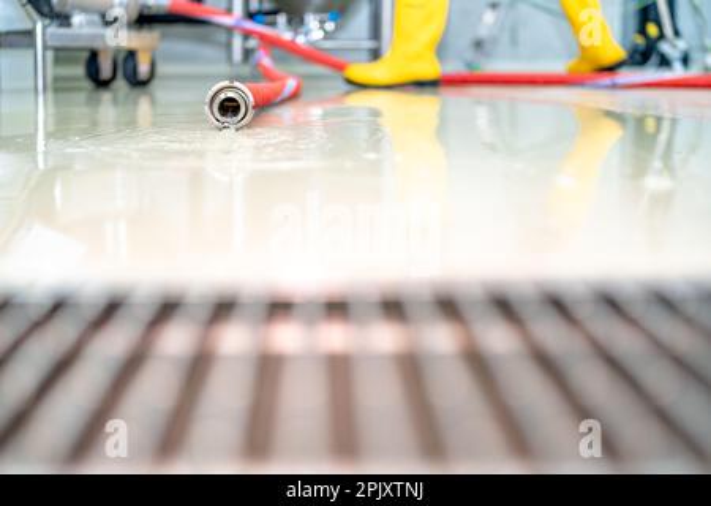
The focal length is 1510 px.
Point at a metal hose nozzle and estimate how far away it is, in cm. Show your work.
Location: (229, 105)
Edge pixels: (207, 92), (252, 117)
Apparent size = √((252 − 207)² + (117 − 92)²) = 51 px
Actual size ≈ 8.0 cm
Depth = focal length × actual size / apparent size = 1510 × 8.0 / 51 = 236.9 cm
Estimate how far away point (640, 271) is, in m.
1.426
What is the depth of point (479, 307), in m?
1.386
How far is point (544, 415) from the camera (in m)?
1.303
